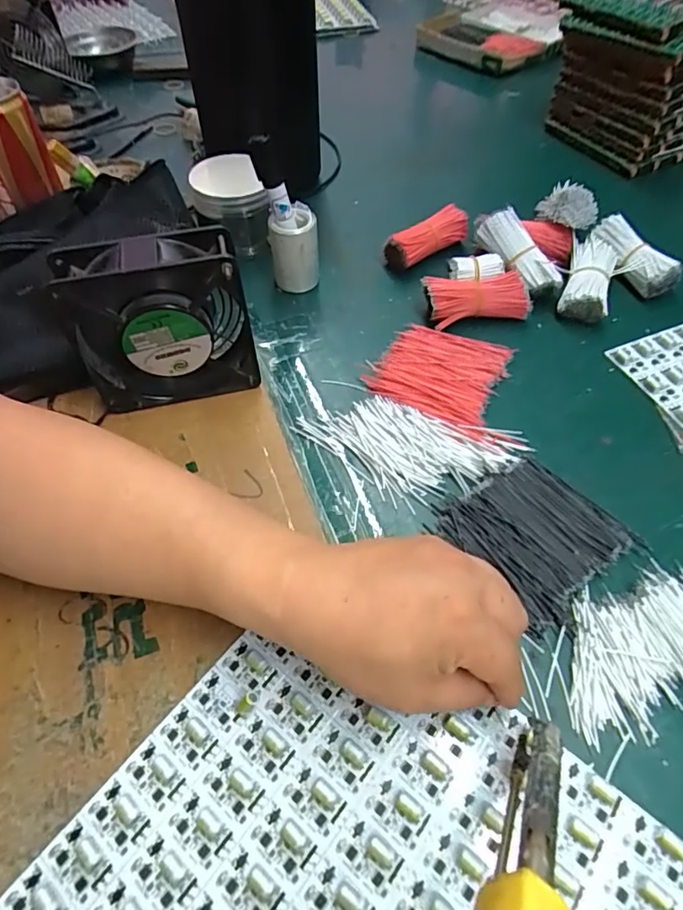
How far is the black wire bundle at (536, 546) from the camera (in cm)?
33.9
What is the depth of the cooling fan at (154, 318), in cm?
37.8
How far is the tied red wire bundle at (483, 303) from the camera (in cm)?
45.8
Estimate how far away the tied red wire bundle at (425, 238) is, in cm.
51.4
